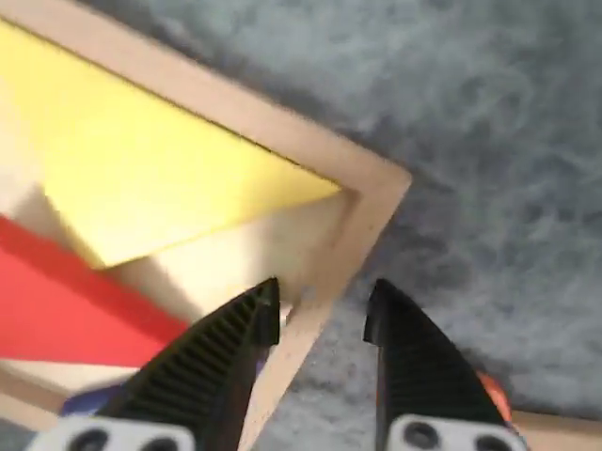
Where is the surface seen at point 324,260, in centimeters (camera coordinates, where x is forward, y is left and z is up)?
(11.2, -0.4, -0.9)

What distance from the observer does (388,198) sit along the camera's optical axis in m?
0.105

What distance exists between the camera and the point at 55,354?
125mm

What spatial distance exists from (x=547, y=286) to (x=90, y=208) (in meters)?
0.126

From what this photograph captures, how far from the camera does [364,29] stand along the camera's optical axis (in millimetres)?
99

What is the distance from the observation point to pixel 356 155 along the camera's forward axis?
102 millimetres

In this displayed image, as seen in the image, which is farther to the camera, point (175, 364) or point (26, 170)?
point (26, 170)

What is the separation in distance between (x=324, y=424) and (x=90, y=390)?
0.077 metres

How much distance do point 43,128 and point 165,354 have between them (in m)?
0.064

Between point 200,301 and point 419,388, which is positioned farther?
point 200,301

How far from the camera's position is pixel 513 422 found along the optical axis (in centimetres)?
12.9

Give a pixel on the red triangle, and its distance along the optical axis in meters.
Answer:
[67, 310], 0.119 meters

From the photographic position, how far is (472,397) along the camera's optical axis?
84 millimetres

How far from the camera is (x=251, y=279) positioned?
0.124 meters

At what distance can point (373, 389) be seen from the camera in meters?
0.132

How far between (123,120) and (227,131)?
2.5 centimetres

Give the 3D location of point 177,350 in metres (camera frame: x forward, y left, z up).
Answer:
(0.093, 0.029, -0.027)

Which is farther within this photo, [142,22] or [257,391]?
[257,391]
